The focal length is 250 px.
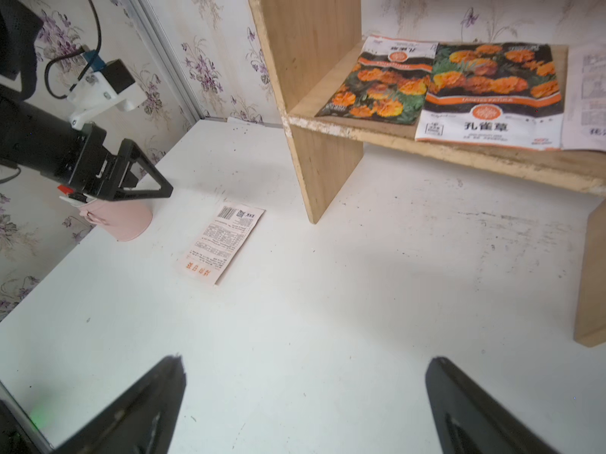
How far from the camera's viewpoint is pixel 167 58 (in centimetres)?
71.7

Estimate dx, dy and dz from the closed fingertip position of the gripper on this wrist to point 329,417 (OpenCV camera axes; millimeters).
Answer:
(33, 167, 216)

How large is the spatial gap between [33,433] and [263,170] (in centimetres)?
55.7

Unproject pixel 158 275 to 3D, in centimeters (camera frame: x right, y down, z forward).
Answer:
(-28.0, 8.7, 48.9)

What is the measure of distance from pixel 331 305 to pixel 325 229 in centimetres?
13.5

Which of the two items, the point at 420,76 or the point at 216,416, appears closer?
the point at 420,76

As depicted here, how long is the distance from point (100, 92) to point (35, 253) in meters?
0.517

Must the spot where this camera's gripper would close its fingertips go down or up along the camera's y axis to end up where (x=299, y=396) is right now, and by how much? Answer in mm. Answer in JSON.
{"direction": "down", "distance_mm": 154}

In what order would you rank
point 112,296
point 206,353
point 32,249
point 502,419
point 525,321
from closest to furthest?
1. point 502,419
2. point 525,321
3. point 206,353
4. point 112,296
5. point 32,249

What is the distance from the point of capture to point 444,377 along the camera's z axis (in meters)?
0.086

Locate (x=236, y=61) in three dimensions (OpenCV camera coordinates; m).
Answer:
(-0.173, -0.401, 0.658)

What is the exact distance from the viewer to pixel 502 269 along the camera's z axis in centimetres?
37.1

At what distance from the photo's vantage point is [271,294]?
16.49 inches

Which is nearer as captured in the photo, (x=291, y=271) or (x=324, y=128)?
(x=324, y=128)

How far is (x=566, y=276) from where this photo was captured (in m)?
0.349

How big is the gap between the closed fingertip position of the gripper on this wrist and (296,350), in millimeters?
291

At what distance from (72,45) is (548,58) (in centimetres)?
84.4

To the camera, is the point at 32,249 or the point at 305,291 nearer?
the point at 305,291

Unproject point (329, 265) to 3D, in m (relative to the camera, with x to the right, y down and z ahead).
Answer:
(0.044, 0.060, 0.428)

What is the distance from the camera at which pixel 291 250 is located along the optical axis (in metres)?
0.461

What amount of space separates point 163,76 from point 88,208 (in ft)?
1.498

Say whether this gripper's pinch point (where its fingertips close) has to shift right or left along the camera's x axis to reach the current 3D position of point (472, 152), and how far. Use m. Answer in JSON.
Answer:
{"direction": "right", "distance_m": 0.146}

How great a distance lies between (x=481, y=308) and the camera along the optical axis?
1.139 feet

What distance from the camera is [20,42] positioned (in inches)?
8.18

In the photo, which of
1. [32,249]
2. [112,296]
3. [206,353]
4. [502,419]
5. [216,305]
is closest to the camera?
[502,419]

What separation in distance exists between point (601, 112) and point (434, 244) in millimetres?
237

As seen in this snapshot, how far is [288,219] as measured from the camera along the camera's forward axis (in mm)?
505
